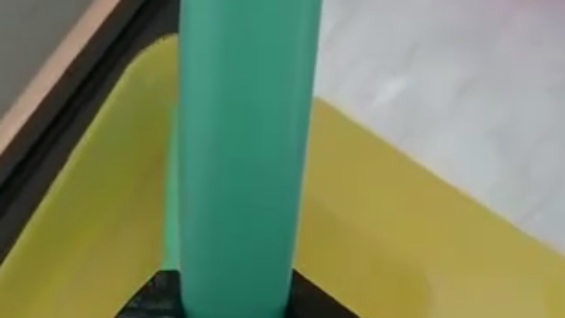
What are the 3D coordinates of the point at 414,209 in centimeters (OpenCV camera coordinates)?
(4.3, 1.7, 21.0)

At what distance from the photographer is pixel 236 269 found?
0.09 meters

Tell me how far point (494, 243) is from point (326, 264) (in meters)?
0.06

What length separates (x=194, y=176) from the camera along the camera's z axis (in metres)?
0.08

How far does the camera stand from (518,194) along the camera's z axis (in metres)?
0.22

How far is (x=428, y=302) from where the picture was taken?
0.680 ft

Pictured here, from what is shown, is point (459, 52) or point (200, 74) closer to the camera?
point (200, 74)

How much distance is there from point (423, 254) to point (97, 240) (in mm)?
108

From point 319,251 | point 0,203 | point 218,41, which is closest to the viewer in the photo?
point 218,41

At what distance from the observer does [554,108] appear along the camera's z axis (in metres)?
0.22

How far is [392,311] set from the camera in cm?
20.5

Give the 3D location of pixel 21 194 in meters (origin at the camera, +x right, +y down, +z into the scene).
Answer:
(-0.082, 0.011, 0.174)

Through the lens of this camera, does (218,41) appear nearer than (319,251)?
Yes

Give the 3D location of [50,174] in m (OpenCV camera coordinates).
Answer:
(-0.072, 0.005, 0.176)

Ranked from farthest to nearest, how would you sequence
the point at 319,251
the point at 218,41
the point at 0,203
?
1. the point at 319,251
2. the point at 0,203
3. the point at 218,41

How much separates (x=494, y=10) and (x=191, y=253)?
173mm

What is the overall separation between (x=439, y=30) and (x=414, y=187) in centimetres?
5.4

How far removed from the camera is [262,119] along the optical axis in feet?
0.26

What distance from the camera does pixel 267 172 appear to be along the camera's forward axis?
8.2 cm

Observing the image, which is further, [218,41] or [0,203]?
[0,203]

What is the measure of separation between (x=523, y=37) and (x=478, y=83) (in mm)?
22

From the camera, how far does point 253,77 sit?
0.08 meters

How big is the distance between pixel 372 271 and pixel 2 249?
121mm
